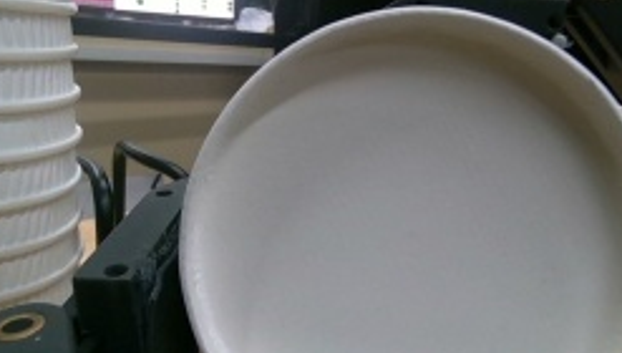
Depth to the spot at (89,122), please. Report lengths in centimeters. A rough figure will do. 159 centimeters
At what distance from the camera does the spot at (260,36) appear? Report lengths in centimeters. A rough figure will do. 182 centimeters
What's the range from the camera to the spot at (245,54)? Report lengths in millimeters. 1914 millimeters
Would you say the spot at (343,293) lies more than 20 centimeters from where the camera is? no
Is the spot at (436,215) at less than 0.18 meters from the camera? yes
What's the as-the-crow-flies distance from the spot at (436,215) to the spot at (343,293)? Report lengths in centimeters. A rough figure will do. 2 centimeters
